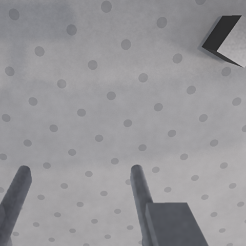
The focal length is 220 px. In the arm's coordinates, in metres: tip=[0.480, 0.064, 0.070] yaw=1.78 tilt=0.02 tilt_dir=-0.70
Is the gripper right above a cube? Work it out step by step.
Cube: at (235, 40)
Spot straight below the gripper: (90, 96)
Error right in the image ≈ 0.131 m
Error up in the image ≈ 0.063 m
Image right, in the arm's axes = (cos(yaw), sin(yaw)) = (cos(1.78), sin(1.78)) = (-0.208, 0.978)
Image up, in the arm's axes = (-sin(yaw), cos(yaw)) = (-0.978, -0.208)
Move = error right × image right + error up × image up = 0.131 × (-0.208, 0.978) + 0.063 × (-0.978, -0.208) = (-0.089, 0.115) m
Goal = tip + move = (0.480, 0.064) + (-0.089, 0.115) = (0.391, 0.179) m
Length of the move = √((-0.089)² + 0.115²) = 0.145 m
Lined up (within 0.02 m)? 0.145 ≥ 0.02, so no
